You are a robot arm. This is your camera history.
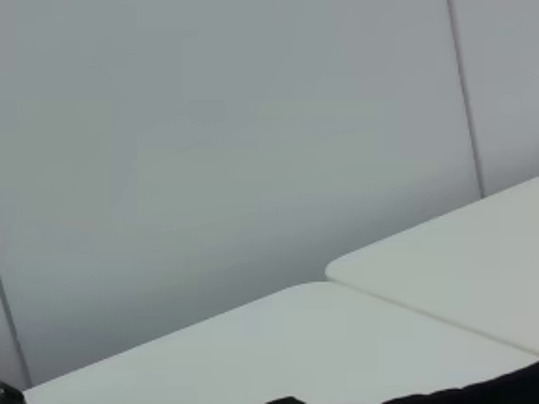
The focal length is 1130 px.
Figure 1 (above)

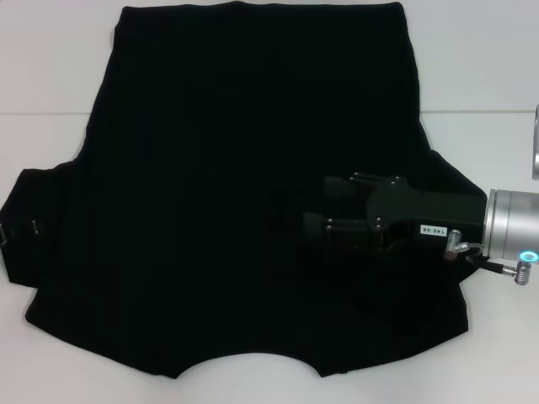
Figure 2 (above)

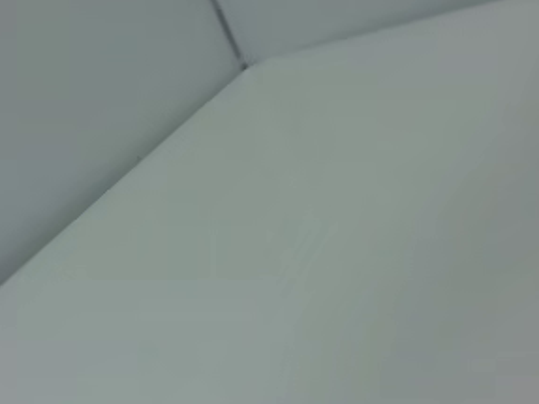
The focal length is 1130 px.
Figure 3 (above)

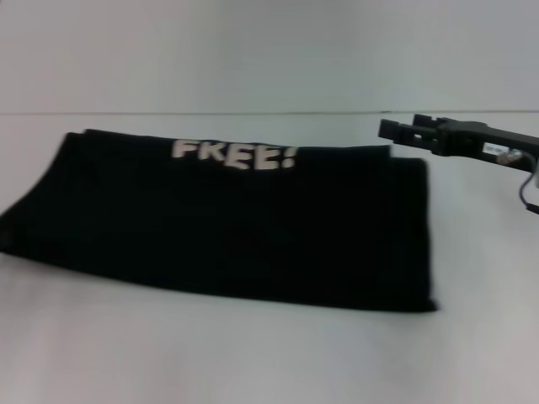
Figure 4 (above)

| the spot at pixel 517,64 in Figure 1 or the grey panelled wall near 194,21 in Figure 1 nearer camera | grey panelled wall near 194,21 in Figure 1 |
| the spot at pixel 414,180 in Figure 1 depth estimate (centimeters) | 93.3 |
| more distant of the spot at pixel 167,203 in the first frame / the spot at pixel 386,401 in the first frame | spot at pixel 167,203 in the first frame |
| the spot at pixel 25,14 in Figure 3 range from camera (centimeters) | 99.7 |
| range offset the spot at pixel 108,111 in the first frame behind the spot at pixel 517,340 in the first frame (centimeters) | 14.3 |
